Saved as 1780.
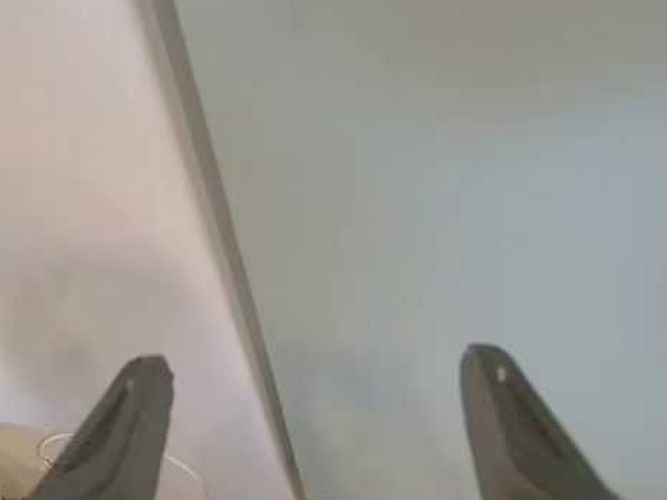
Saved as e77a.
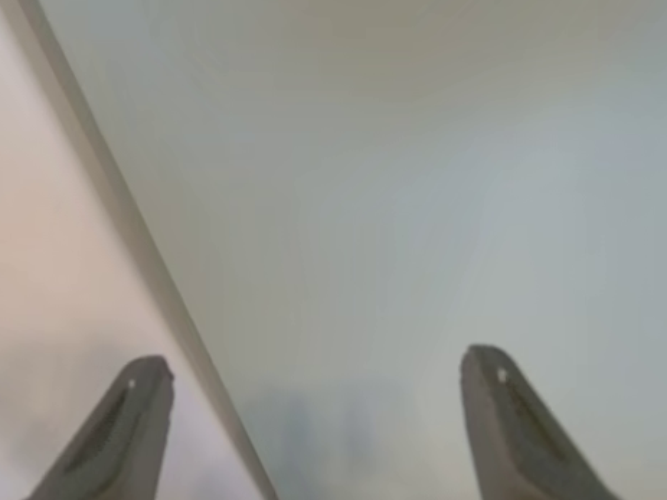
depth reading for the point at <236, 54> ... 0.21 metres
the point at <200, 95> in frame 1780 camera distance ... 0.23 metres
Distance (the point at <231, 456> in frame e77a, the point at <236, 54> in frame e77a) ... 0.24 metres
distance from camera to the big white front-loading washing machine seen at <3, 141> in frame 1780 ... 0.25 metres
